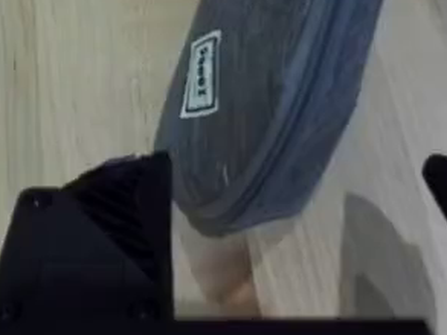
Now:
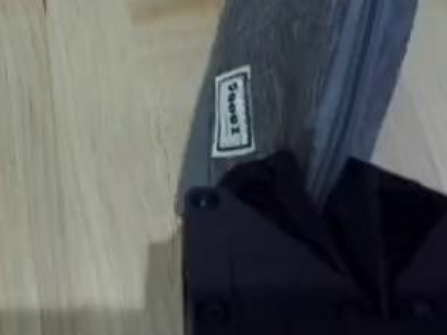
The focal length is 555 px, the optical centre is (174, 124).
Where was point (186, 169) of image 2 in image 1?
[160, 132]
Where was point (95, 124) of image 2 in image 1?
[77, 85]
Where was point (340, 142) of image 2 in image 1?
[307, 98]
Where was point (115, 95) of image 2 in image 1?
[98, 58]
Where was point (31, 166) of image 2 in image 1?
[12, 122]
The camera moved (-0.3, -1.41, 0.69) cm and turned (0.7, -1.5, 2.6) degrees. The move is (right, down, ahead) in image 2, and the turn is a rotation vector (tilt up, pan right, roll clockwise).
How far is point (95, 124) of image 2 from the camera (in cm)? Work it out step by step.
Match in image 1: (77, 85)
Lens distortion: small
Without the rotation = (77, 85) rotated by (-0.7, 1.5, -2.6) degrees = (90, 96)
Disparity in y = 96 - 124 = -28 px
Pixels from centre = 96 - 124 = -28 px
Depth = (focal length * move down - pixels from centre * move ahead) / disparity = (555 * (-1.41) - (-28) * 0.69) / (-28) = (-782.55 - (-19.32)) / (-28) = -763.23 / (-28) = 27.3 cm
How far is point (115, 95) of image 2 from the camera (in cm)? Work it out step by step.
Match in image 1: (98, 58)
Lens distortion: small
Without the rotation = (98, 58) rotated by (-0.7, 1.5, -2.6) degrees = (110, 68)
Disparity in y = 68 - 95 = -27 px
Pixels from centre = 68 - 124 = -56 px
Depth = (focal length * move down - pixels from centre * move ahead) / disparity = (555 * (-1.41) - (-56) * 0.69) / (-27) = (-782.55 - (-38.64)) / (-27) = -743.91 / (-27) = 27.6 cm
